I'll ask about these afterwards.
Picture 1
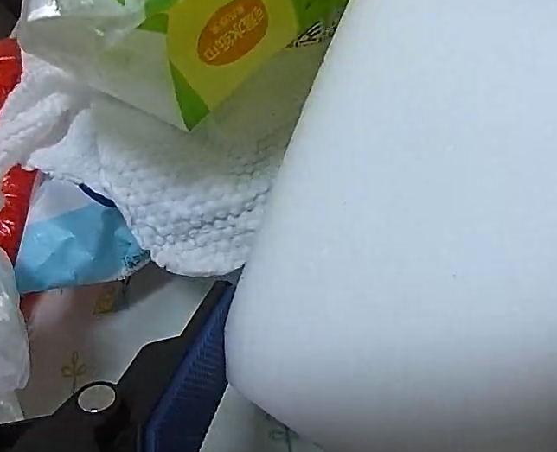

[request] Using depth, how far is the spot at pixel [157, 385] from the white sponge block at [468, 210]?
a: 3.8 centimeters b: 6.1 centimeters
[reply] b: 6.1 centimeters
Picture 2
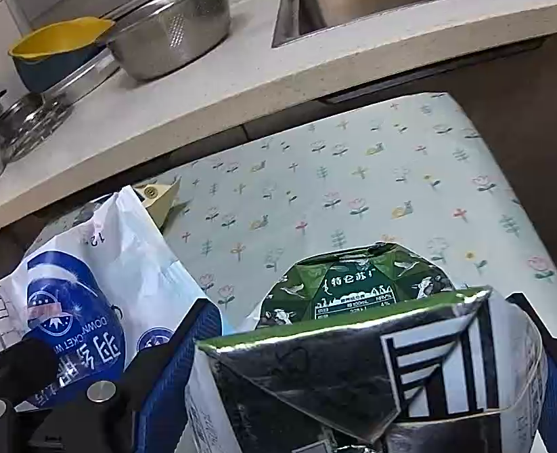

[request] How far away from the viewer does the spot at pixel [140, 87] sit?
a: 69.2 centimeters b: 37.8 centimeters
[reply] a: 69.2 centimeters
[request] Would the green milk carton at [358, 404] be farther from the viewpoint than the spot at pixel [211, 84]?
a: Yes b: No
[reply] b: No
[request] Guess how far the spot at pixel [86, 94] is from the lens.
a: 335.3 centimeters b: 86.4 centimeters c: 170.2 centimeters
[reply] b: 86.4 centimeters
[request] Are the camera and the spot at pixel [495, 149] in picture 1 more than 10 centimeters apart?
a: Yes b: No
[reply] b: No
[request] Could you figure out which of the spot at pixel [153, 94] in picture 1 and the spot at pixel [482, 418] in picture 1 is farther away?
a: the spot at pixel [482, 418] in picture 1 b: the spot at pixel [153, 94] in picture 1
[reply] b: the spot at pixel [153, 94] in picture 1
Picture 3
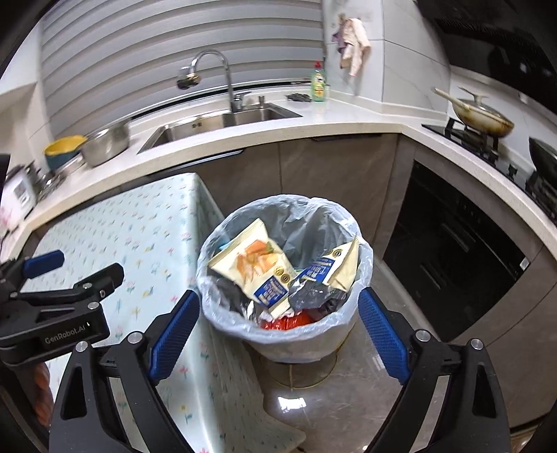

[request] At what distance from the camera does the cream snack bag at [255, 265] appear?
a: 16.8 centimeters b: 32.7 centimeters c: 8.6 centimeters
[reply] b: 32.7 centimeters
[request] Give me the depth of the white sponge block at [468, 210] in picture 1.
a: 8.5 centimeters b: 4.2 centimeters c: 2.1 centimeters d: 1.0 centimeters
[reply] a: 8.5 centimeters
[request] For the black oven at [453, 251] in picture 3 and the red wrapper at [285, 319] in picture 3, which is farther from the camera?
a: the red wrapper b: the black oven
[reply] b: the black oven
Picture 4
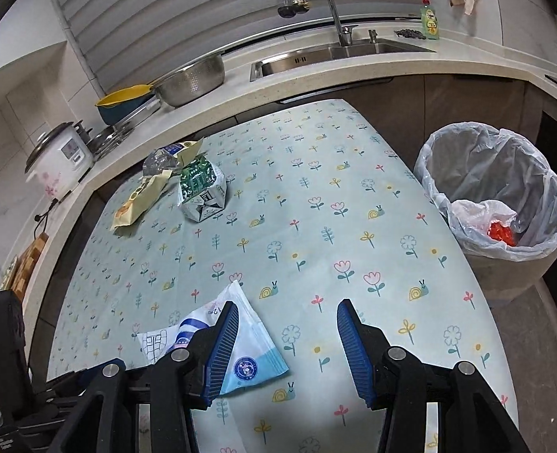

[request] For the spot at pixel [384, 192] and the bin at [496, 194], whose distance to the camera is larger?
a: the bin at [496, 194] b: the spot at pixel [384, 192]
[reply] a: the bin at [496, 194]
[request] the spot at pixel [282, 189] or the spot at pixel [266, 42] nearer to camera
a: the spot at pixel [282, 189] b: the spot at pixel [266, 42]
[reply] a: the spot at pixel [282, 189]
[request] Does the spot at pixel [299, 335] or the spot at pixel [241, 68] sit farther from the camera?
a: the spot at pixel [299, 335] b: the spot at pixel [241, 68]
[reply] b: the spot at pixel [241, 68]
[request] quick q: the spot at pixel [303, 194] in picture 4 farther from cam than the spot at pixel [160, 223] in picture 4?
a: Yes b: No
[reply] b: No
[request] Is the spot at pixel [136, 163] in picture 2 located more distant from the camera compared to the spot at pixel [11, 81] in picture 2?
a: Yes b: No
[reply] b: No
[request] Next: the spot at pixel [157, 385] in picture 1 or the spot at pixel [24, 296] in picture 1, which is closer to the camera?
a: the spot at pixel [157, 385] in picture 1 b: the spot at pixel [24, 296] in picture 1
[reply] a: the spot at pixel [157, 385] in picture 1
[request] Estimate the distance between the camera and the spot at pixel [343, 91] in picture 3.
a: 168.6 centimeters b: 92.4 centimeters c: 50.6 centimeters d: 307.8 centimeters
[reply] b: 92.4 centimeters
